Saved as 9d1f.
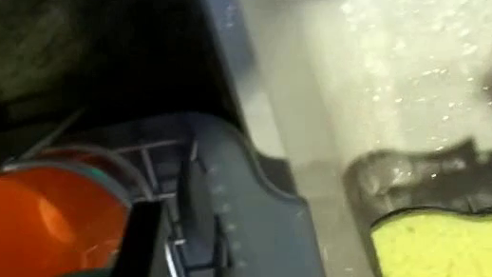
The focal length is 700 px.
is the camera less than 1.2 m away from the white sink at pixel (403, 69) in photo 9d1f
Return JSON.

{"value": true}

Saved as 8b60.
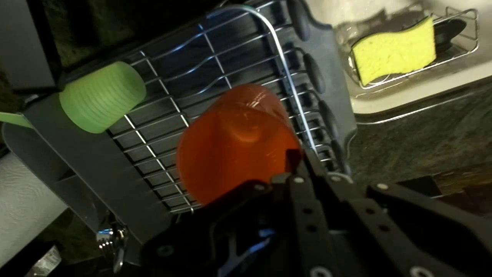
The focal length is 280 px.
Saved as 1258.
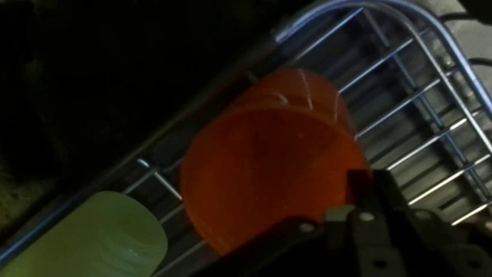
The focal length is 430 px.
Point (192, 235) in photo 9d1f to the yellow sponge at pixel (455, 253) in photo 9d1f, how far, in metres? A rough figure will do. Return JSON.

{"value_m": 0.19}

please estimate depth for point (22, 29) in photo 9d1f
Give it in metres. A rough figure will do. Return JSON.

{"value_m": 0.42}

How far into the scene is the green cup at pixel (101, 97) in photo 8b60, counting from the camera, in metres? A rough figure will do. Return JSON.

{"value_m": 0.36}

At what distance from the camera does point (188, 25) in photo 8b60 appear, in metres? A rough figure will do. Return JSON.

{"value_m": 0.28}

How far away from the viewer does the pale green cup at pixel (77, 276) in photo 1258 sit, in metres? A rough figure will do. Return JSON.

{"value_m": 0.25}

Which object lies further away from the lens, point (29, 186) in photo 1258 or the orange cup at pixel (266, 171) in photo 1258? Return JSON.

{"value": "point (29, 186) in photo 1258"}

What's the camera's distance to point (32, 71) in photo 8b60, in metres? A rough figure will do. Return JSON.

{"value_m": 0.23}

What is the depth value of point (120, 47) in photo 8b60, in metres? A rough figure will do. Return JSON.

{"value_m": 0.43}

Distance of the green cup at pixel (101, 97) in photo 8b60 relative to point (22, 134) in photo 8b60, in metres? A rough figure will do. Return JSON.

{"value_m": 0.12}

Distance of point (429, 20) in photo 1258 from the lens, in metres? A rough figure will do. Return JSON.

{"value_m": 0.17}

